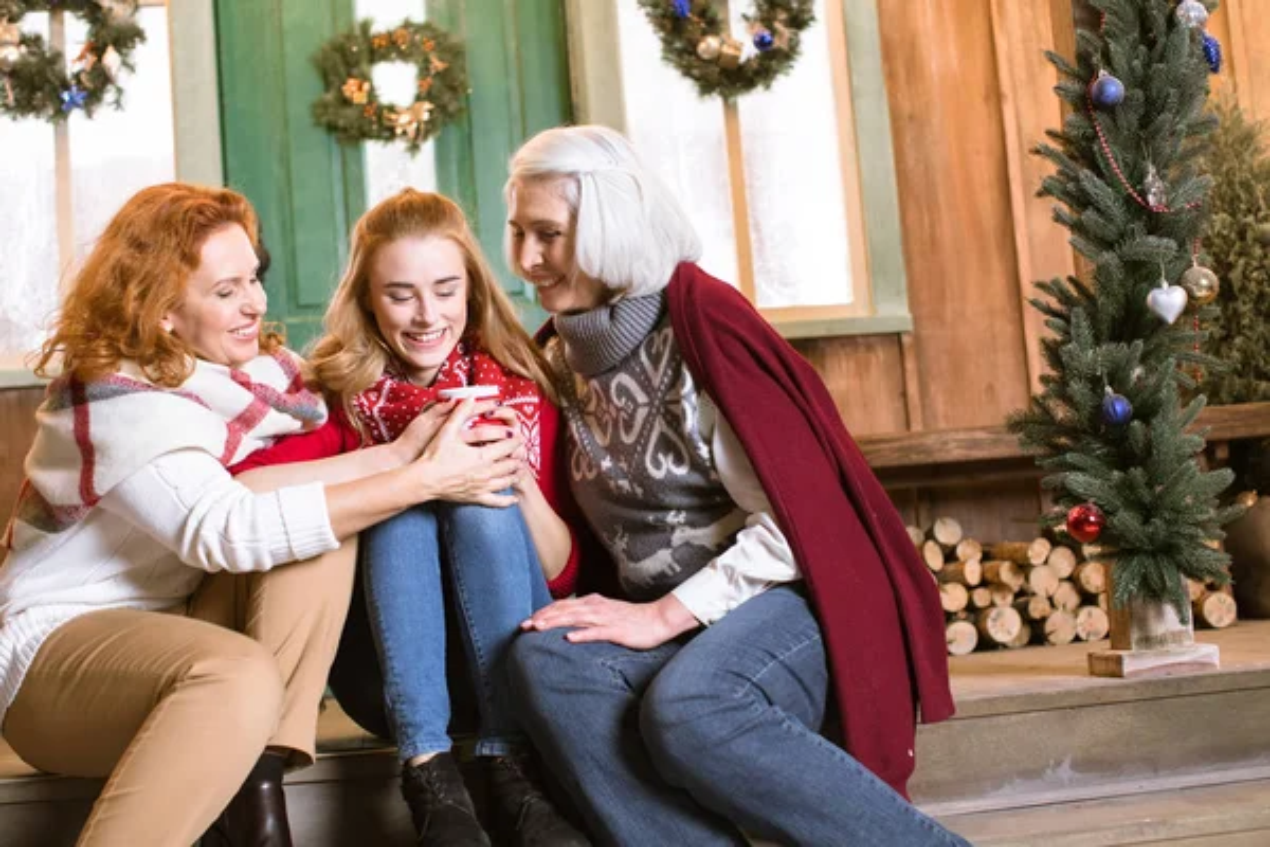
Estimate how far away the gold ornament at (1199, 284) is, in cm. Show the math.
Edge pixels: (1199, 264), (1199, 305)
Actual size ≈ 8.0 cm
Size in the image = 305 − 264 = 41 px
Focal length ≈ 1450 px
Depth = focal length × actual size / size in the image = 1450 × 8.0 / 41 = 282.9 cm
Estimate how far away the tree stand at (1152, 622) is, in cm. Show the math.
Edge pixels: (1087, 655), (1219, 655)
Actual size ≈ 26.1 cm
Size in the image = 1219 − 1087 = 132 px
Depth = focal length × actual size / size in the image = 1450 × 26.1 / 132 = 286.7 cm
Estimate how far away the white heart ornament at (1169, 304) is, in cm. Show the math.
Edge pixels: (1146, 302), (1187, 302)
Actual size ≈ 8.1 cm
Size in the image = 1187 − 1146 = 41 px
Depth = focal length × actual size / size in the image = 1450 × 8.1 / 41 = 286.5 cm
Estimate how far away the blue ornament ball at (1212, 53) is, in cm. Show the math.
Edge pixels: (1208, 33), (1217, 74)
Actual size ≈ 8.5 cm
Size in the image = √((1217 − 1208)² + (74 − 33)²) = 42 px
Depth = focal length × actual size / size in the image = 1450 × 8.5 / 42 = 293.5 cm
